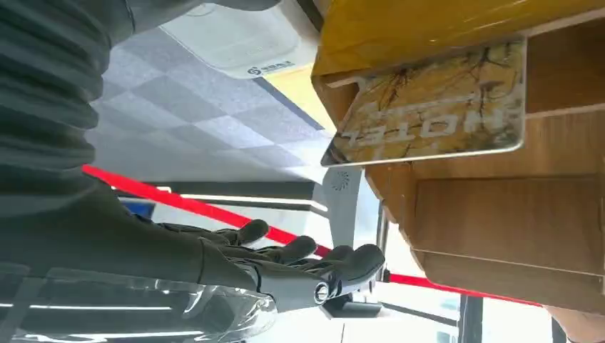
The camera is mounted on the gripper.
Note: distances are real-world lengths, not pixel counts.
Pixel (192, 43) and pixel (501, 123): distance? Answer: Approximately 18.0 cm.
Does pixel (192, 43) lie beyond 33 cm of the camera? Answer: Nope
Which one is less deep in the scene, pixel (485, 28) or pixel (475, 328)? Answer: Pixel (485, 28) is nearer the lens.
I'd like to know which is nearer the camera: pixel (501, 123) or pixel (352, 132). Answer: Should be pixel (501, 123).
If I'm looking through this camera, how far away is pixel (550, 18)? Answer: The depth is 8.8 cm.
